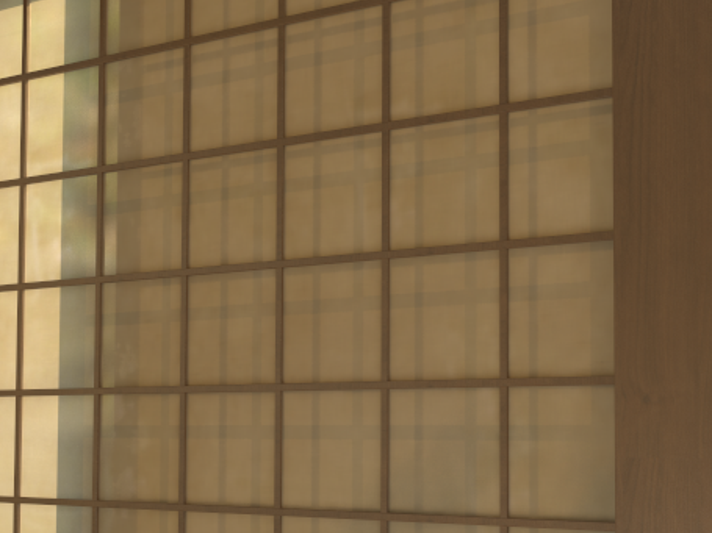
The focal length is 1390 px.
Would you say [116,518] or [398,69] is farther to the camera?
[116,518]

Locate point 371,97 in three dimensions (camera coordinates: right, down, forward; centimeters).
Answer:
(3, -33, 273)

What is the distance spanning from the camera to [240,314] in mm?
2863

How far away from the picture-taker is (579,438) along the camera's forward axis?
2408mm

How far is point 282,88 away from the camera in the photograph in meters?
2.85

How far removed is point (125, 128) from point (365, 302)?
77cm

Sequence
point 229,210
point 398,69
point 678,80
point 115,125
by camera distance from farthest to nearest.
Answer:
point 115,125 → point 229,210 → point 398,69 → point 678,80

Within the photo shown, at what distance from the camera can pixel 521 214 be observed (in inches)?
99.2

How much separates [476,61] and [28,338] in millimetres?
1279

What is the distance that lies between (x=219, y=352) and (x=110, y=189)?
1.63 ft

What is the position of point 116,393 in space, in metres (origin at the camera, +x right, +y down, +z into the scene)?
(-0.53, 0.28, 3.03)

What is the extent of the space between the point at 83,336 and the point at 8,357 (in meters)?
0.25

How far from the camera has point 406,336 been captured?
2.63 m

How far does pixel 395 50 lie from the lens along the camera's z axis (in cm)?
271

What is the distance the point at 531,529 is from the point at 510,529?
0.04 metres

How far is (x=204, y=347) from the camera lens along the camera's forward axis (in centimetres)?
291

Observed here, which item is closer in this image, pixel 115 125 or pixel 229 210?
pixel 229 210

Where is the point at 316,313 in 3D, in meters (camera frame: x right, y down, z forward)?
(-0.08, 0.09, 2.75)

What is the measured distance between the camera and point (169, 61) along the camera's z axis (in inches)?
120

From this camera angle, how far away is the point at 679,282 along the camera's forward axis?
2240 mm

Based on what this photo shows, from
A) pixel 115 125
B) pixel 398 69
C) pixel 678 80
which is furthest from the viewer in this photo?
pixel 115 125

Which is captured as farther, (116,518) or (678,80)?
(116,518)

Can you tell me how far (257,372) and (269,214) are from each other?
0.32 meters
